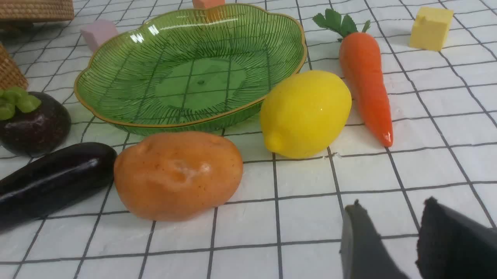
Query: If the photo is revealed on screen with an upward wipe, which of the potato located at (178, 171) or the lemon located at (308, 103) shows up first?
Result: the potato
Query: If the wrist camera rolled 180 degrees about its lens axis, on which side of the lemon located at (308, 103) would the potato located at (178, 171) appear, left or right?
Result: right
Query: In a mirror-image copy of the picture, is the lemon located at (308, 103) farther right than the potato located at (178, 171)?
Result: no
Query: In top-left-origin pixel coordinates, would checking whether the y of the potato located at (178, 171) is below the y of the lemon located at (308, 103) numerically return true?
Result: no
